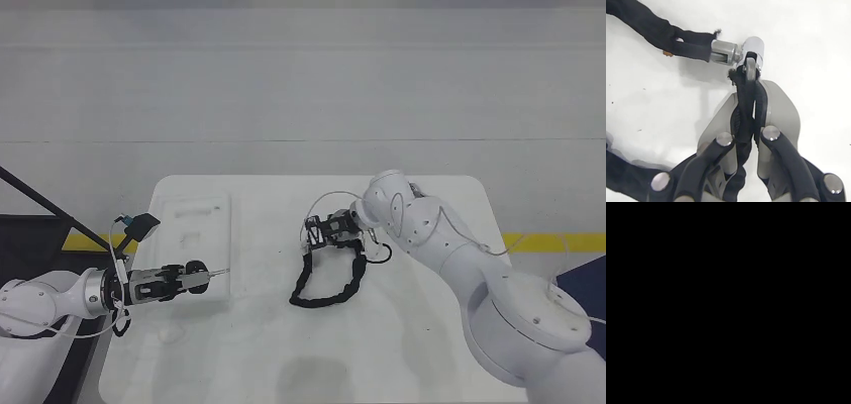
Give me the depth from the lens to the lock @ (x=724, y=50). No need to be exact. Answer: 12 centimeters
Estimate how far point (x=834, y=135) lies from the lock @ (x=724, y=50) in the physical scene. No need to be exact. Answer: 15 centimeters
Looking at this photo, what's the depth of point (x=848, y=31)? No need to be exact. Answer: 15 centimeters
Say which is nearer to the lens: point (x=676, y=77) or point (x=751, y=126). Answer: point (x=751, y=126)
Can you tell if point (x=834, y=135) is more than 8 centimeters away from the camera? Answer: yep
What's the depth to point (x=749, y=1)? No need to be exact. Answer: 14 centimeters
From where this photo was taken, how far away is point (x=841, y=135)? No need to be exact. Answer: 17 centimeters
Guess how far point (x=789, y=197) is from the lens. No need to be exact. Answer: 6 centimeters
